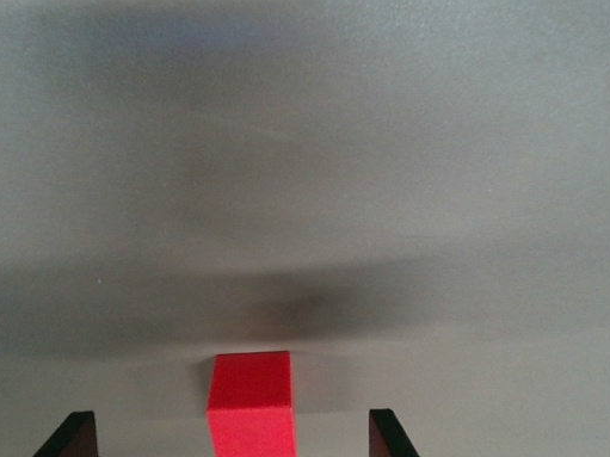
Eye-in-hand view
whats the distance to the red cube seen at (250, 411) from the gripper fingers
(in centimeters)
Close to 2.2 centimeters.
